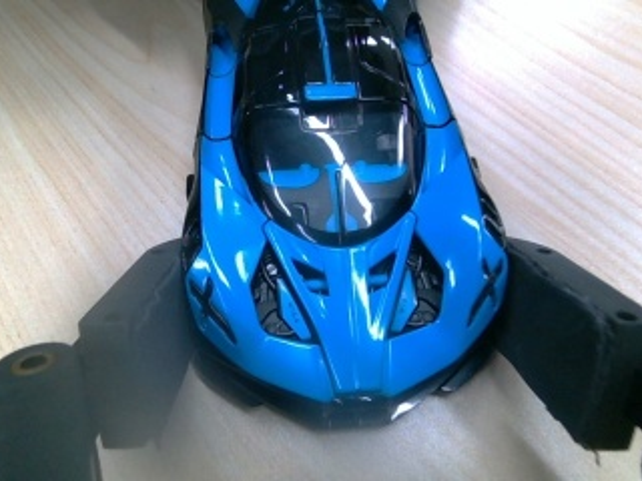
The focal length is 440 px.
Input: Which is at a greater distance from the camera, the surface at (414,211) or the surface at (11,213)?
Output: The surface at (11,213) is deeper.
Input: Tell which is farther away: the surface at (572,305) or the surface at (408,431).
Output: I think the surface at (408,431).
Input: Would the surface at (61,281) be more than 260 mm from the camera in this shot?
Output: no
